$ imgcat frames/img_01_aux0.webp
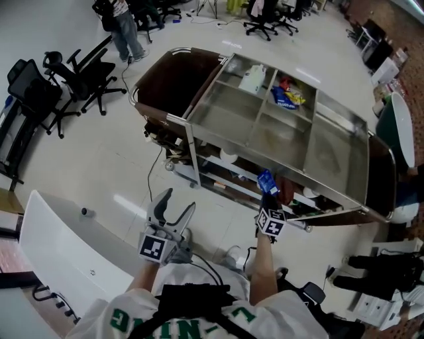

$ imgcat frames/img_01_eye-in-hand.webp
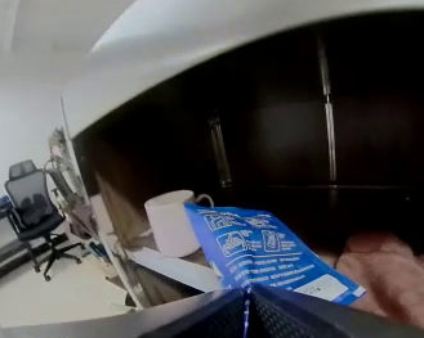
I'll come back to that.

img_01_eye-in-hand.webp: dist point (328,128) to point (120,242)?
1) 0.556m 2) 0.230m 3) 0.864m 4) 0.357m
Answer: 1
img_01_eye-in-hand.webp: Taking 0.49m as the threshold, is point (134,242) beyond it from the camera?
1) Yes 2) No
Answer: 2
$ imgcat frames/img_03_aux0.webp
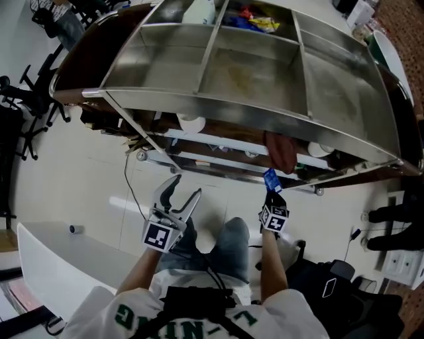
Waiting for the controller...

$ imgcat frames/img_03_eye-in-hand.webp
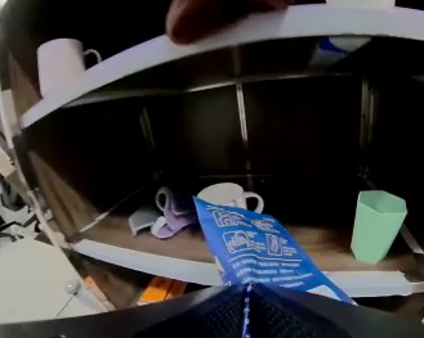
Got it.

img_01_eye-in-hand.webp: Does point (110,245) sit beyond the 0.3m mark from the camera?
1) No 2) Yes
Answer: 2
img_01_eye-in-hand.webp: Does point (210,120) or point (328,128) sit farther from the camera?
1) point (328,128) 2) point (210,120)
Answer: 2
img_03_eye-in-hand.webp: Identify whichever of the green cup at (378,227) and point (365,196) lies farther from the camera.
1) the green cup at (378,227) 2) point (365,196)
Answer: 2
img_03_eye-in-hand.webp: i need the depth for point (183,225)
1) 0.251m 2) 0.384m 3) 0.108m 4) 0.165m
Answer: 2
